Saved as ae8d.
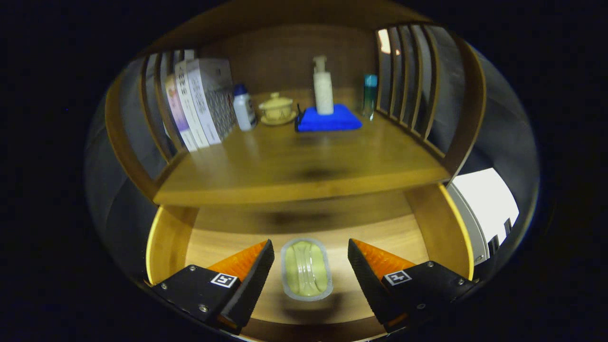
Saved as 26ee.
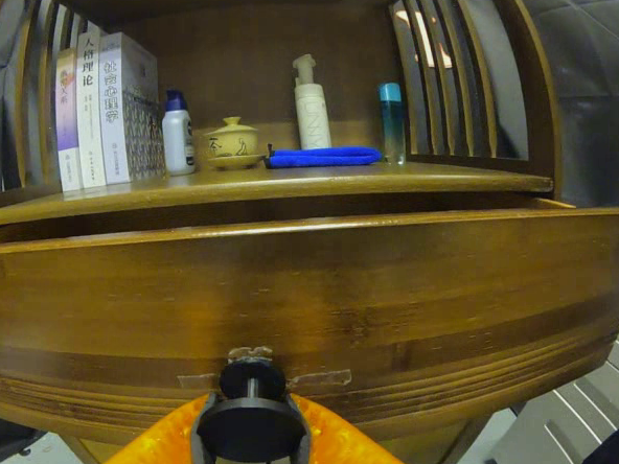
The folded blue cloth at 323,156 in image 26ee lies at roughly 476 mm from the camera.
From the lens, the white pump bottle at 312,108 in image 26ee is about 546 mm away.
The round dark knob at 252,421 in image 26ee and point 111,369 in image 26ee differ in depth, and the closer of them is the round dark knob at 252,421 in image 26ee.
